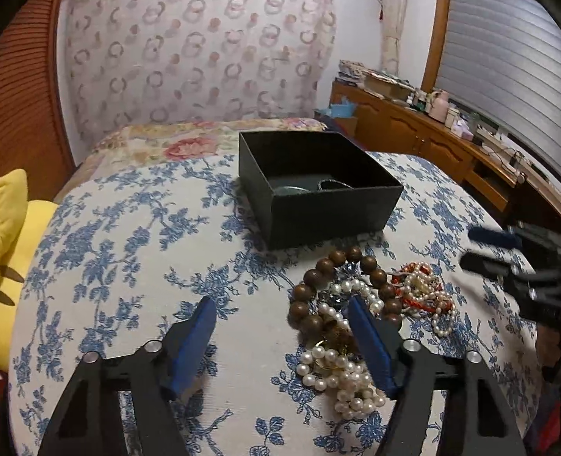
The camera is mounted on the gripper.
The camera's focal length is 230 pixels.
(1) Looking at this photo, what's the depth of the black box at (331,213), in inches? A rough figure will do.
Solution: 7 in
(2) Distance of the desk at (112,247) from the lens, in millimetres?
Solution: 175 mm
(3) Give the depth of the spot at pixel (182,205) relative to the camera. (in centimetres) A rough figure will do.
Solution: 23 cm
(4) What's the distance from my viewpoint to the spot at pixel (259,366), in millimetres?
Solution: 123 mm
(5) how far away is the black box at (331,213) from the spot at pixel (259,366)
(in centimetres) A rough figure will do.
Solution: 13 cm
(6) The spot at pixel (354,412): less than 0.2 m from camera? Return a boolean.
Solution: true
